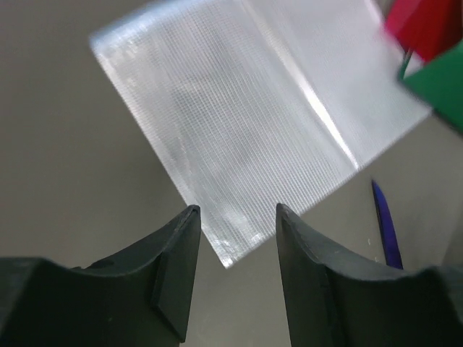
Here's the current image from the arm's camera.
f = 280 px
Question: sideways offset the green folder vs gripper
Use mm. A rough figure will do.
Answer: 221 right

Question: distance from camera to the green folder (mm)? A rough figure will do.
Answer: 309

